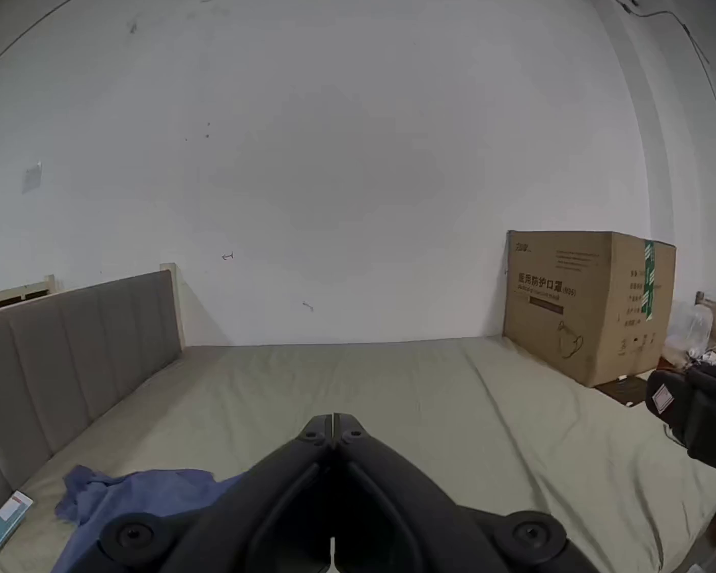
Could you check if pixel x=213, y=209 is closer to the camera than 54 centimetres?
No
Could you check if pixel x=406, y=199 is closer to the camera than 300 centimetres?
Yes
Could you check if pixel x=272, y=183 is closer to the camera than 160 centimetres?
Yes
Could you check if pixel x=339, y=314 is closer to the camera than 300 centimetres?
Yes
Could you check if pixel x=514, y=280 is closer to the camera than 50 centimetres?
No
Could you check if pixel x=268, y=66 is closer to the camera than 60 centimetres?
No
